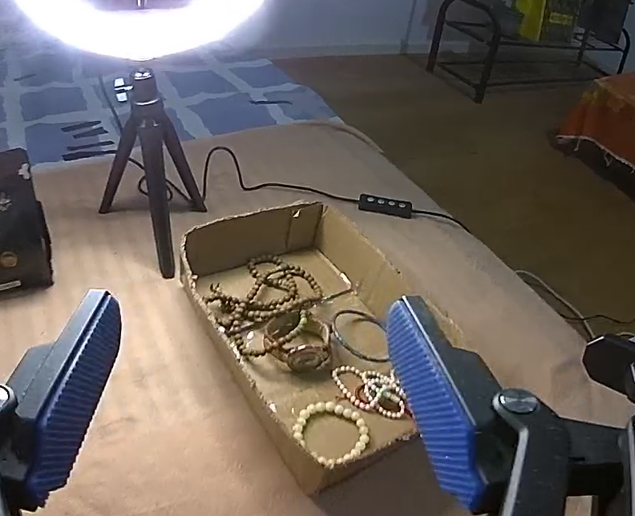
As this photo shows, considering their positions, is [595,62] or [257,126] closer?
[257,126]

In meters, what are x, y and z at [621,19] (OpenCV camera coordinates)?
(1.632, -1.123, 1.988)

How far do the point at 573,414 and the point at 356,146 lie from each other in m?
0.504

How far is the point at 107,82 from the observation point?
836mm

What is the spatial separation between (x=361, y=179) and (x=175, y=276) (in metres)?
0.309

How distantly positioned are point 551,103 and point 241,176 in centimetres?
188.9

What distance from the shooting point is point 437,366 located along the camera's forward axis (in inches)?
3.98

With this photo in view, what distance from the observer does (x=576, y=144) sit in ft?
5.274

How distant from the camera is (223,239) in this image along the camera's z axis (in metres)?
0.476

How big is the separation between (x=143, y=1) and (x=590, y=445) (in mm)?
419

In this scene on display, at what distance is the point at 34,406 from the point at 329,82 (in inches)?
72.97

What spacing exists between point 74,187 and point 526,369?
56.3 centimetres

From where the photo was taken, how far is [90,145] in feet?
2.158

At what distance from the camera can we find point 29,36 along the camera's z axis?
0.915m

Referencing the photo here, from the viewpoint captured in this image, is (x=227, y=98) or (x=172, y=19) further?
(x=227, y=98)

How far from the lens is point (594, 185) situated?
4.933 ft

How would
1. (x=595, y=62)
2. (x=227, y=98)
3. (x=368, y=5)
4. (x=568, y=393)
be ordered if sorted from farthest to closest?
(x=595, y=62) → (x=368, y=5) → (x=227, y=98) → (x=568, y=393)

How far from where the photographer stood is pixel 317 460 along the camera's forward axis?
30.2cm

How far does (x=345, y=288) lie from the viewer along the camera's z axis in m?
0.508

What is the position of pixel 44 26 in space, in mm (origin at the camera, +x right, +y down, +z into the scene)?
(-222, -185, 328)

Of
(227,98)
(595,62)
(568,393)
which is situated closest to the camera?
(568,393)

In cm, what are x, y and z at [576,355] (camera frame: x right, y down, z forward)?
(28.9, 11.7, 49.3)

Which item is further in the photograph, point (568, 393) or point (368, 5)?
point (368, 5)
